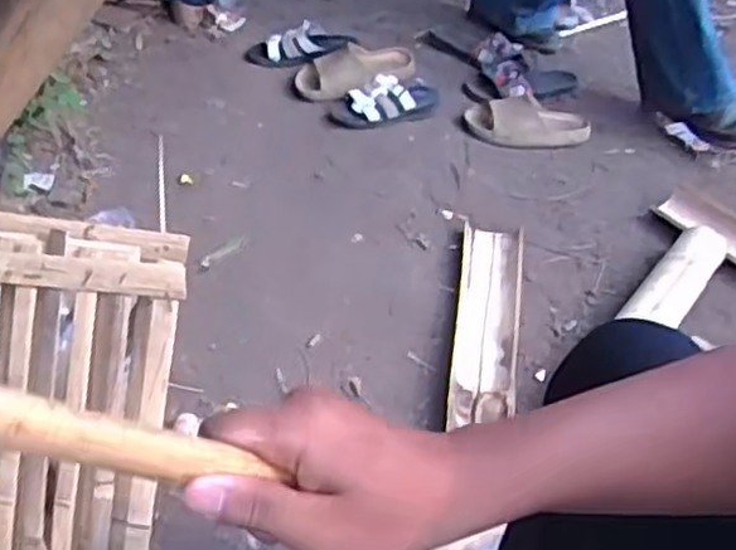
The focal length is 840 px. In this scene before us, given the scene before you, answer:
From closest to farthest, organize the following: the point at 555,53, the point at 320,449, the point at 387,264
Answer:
the point at 320,449, the point at 387,264, the point at 555,53

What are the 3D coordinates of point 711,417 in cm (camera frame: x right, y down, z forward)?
(17.2, 7.1, 41.5)

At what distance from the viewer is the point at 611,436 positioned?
0.397 m

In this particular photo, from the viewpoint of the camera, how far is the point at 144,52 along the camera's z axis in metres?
1.863

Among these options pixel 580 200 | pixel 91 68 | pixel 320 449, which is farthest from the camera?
pixel 91 68

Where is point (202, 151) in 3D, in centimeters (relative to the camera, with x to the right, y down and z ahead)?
(-30.9, -22.9, 159.3)

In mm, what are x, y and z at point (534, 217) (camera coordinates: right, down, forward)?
(311, -107, 1568)

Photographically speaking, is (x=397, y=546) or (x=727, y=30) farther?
(x=727, y=30)

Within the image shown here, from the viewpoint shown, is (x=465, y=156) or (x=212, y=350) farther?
(x=465, y=156)

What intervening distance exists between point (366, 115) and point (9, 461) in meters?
1.073

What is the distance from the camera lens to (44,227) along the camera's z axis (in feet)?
2.623

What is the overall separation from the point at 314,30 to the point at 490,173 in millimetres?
545

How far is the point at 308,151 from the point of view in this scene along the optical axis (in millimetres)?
1632

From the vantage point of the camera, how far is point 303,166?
160.9 cm

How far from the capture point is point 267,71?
182.4 centimetres

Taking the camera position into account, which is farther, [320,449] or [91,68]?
[91,68]

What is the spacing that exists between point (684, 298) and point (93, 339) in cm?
95.6

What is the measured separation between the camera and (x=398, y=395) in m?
1.219

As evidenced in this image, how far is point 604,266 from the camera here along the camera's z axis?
147.7 cm

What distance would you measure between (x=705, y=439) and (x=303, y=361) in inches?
35.43

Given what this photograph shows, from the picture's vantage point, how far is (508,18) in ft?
6.596

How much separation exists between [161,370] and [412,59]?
1.206m

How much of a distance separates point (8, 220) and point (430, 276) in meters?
0.772
